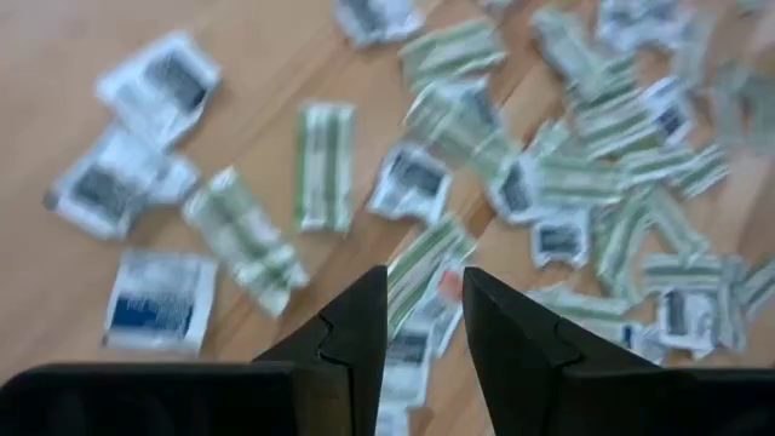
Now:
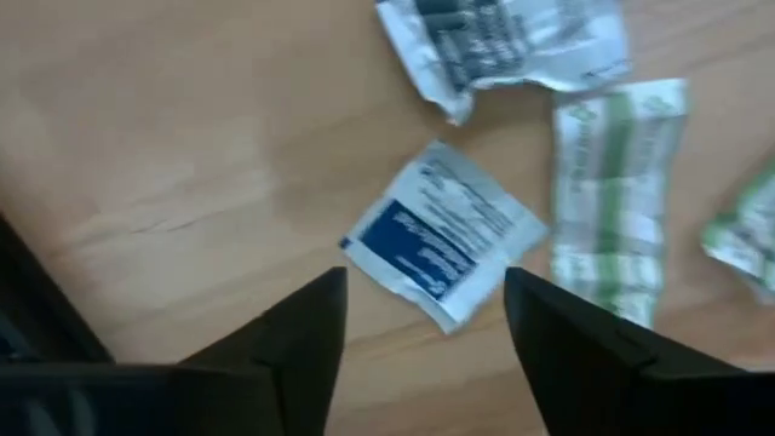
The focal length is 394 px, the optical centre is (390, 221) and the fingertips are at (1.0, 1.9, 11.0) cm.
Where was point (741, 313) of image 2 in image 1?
[351, 247]
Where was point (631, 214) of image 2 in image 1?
[257, 233]
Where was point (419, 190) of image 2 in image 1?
[133, 282]
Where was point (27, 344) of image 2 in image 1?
out of view
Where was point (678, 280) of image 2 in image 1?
[305, 250]
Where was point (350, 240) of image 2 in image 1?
[107, 335]
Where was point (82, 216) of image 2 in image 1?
out of view
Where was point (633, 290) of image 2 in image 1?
[285, 267]
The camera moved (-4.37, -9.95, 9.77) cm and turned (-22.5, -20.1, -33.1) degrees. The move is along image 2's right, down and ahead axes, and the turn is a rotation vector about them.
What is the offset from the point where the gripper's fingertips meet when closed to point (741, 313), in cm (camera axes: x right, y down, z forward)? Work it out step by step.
Match in image 1: (351, 247)
Lens distortion: small
Without the rotation = (351, 247) rotated by (22.5, 20.1, 33.1) degrees = (526, 107)
Disparity in x = 526 - 741 = -215 px
Pixels from centre = 526 - 390 = 136 px
Depth = (focal length · move right - pixels from centre · move ahead) / disparity = (394 · (-4.37) - 136 · 9.77) / (-215) = (-1721.78 - 1328.72) / (-215) = -3050.5 / (-215) = 14.2 cm
Right of the camera ≈ 12.8 cm
Down from the camera ≈ 3.3 cm
Offset = (right, down, depth) - fingertips = (12.8, 3.3, 14.2) - (1.0, 1.9, 11.0) = (11.8, 1.4, 3.2) cm
Is that point where the fingertips would close? no
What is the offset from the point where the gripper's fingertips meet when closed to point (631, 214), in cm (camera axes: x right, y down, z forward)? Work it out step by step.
Match in image 1: (257, 233)
Lens distortion: small
Without the rotation = (257, 233) rotated by (22.5, 20.1, 33.1) degrees = (450, 42)
Disparity in x = 450 - 631 = -181 px
Pixels from centre = 450 - 390 = 60 px
Depth = (focal length · move right - pixels from centre · move ahead) / disparity = (394 · (-4.37) - 60 · 9.77) / (-181) = (-1721.78 - 586.2) / (-181) = -2307.98 / (-181) = 12.8 cm
Right of the camera = (x - centre x) · depth / focal length = (631 - 390) · 12.8 / 394 = 7.8 cm
Down from the camera = (y - centre y) · depth / focal length = (214 - 221) · 12.8 / 394 = -0.2 cm
Offset = (right, down, depth) - fingertips = (7.8, -0.2, 12.8) - (1.0, 1.9, 11.0) = (6.8, -2.1, 1.8) cm
Is that point where the fingertips would close? no
